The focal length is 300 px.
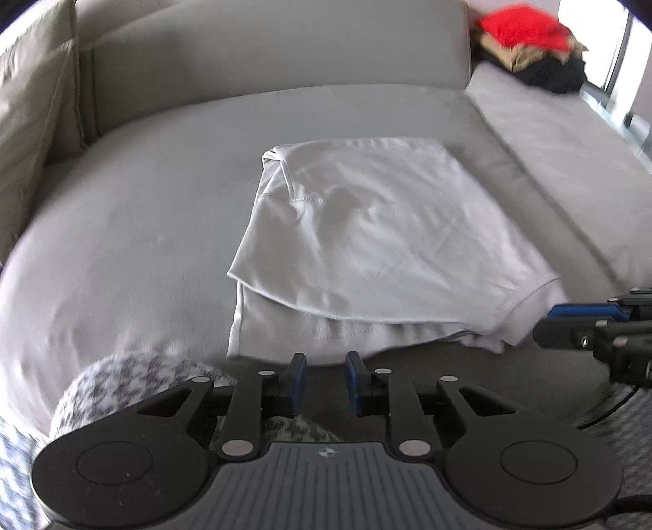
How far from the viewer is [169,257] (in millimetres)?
222

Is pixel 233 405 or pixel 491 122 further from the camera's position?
pixel 491 122

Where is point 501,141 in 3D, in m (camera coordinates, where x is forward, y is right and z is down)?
(0.345, 0.244, -0.203)

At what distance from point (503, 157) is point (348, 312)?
29.9 centimetres

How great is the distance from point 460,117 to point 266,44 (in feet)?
1.271

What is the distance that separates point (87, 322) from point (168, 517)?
224mm

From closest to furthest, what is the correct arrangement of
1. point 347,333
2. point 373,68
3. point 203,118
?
point 347,333, point 203,118, point 373,68

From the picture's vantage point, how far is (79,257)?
22.8 cm

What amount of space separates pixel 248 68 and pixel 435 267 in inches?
21.31

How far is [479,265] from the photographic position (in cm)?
19.4

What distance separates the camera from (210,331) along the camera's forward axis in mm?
180

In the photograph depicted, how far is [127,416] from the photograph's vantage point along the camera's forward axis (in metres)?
0.061

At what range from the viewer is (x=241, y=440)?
60 millimetres

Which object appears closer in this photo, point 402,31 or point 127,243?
point 127,243

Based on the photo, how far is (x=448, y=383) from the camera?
8.8 centimetres

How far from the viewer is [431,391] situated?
8.9cm

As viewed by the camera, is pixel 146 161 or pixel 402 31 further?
pixel 402 31

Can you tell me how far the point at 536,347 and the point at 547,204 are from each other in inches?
6.97

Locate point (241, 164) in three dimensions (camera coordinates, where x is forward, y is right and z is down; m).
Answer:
(0.298, -0.094, -0.129)

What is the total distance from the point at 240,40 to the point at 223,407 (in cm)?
63.0

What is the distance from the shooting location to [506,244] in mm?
200

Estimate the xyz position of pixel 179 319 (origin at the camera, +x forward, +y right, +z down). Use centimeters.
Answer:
(18.7, -10.1, 2.3)

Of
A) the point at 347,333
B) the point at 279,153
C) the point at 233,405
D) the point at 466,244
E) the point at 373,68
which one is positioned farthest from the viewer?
the point at 373,68
